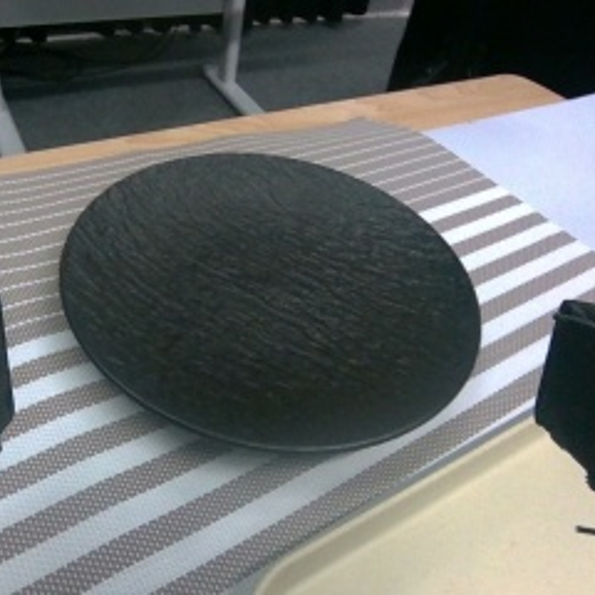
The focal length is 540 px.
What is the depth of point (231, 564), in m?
0.19
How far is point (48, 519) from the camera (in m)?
0.20
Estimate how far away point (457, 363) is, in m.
0.24
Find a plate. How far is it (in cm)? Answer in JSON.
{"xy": [244, 249], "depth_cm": 30.0}
